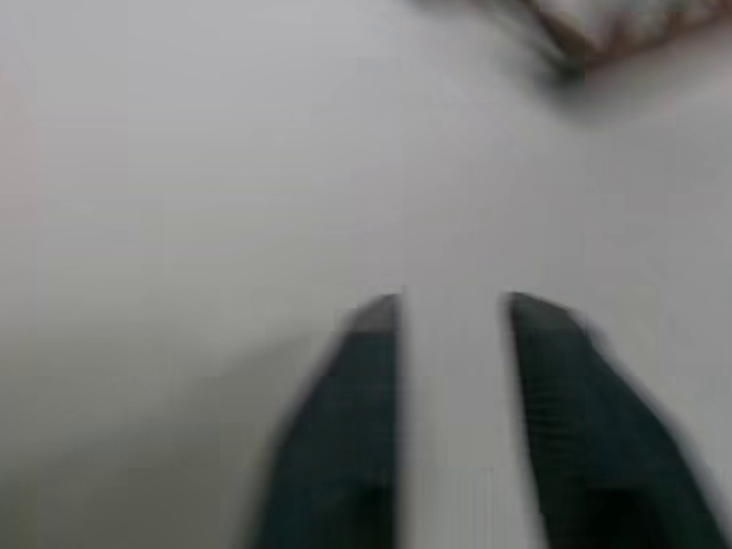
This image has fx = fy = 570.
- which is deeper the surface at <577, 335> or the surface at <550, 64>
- Looks like the surface at <550, 64>.
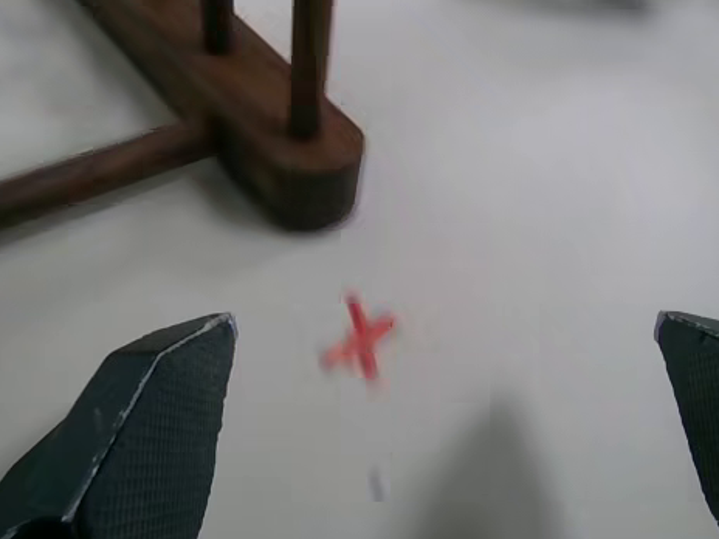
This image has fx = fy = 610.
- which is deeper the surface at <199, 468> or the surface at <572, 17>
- Looks like the surface at <572, 17>.
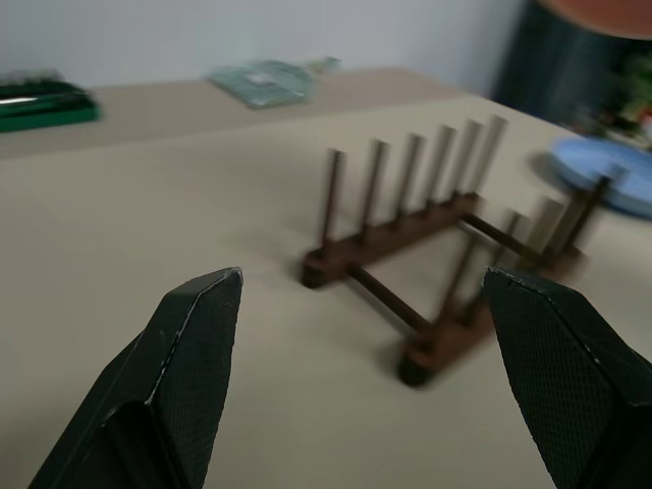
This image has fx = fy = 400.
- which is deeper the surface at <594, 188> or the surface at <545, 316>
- Looks like the surface at <594, 188>.
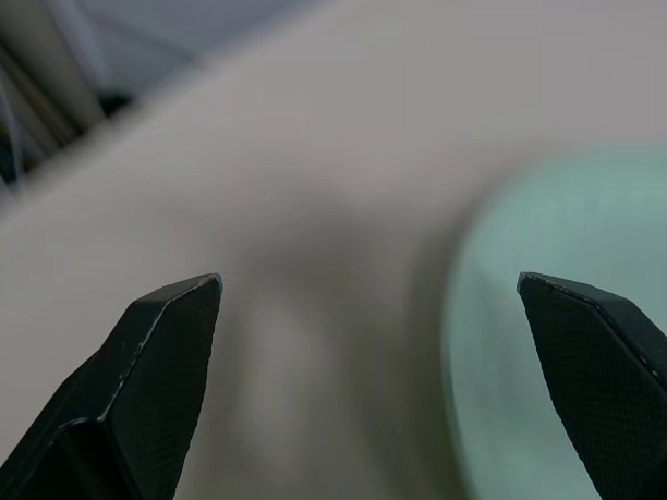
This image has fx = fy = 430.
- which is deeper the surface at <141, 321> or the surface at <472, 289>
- Looks like the surface at <472, 289>.
